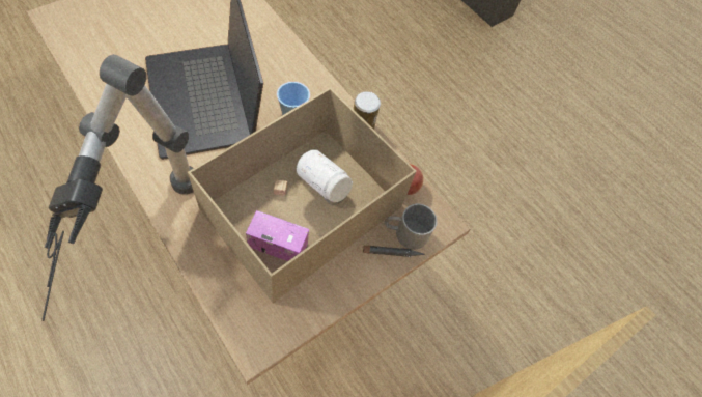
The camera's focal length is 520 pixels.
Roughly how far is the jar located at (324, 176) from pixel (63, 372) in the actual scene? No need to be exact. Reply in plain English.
From the jar located at (324, 176) to pixel (63, 372) it is 4 ft.

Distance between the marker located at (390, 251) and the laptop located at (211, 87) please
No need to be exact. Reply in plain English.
The segment joining the marker located at (390, 251) and the laptop located at (211, 87) has a length of 2 ft.

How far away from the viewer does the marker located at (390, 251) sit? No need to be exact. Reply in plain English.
The camera is separated from the marker located at (390, 251) by 4 ft.

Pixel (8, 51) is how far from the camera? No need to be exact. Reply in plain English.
Judging by eye, pixel (8, 51) is 7 ft from the camera.

